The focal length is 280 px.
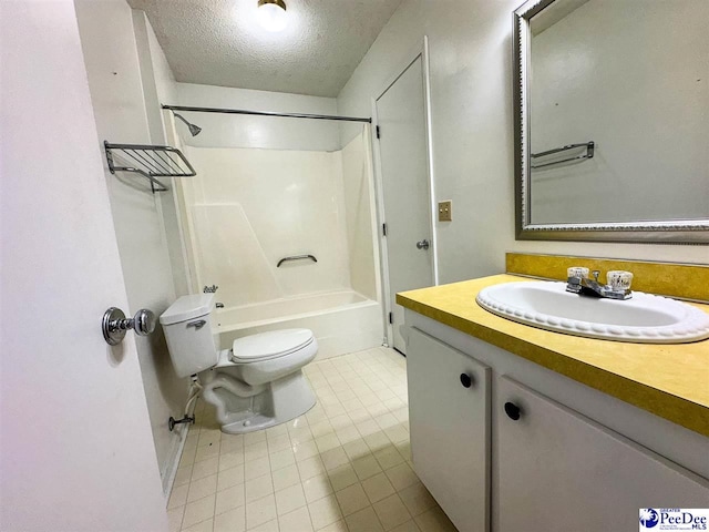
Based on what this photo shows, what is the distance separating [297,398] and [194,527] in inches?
26.7

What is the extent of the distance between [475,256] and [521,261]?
0.81ft

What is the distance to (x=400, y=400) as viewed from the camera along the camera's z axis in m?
1.66

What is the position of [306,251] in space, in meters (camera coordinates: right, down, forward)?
(-0.50, -0.16, 2.95)

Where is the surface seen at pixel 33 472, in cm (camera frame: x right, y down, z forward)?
(-37, 24, 33)

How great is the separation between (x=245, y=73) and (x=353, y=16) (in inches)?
41.3

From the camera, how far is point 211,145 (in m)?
2.52

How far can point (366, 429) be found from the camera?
1463 mm

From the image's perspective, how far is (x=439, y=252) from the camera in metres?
1.58

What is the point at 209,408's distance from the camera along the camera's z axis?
1.77m

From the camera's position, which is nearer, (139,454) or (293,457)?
(139,454)

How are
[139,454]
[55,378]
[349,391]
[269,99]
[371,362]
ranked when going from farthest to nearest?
[269,99]
[371,362]
[349,391]
[139,454]
[55,378]

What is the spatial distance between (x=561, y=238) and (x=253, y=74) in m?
2.50

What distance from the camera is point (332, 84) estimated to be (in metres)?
2.55

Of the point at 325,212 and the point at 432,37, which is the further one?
the point at 325,212

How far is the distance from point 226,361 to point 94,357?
114 centimetres

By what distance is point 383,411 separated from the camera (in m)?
1.59

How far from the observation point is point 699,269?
2.24 ft

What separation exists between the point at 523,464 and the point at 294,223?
8.60 feet

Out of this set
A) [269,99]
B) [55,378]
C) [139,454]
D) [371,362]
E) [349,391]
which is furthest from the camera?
[269,99]

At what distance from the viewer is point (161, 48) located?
6.17 feet

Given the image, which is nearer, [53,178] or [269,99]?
[53,178]

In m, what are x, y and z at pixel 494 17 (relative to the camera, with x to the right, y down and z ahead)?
(0.54, -0.95, 1.08)
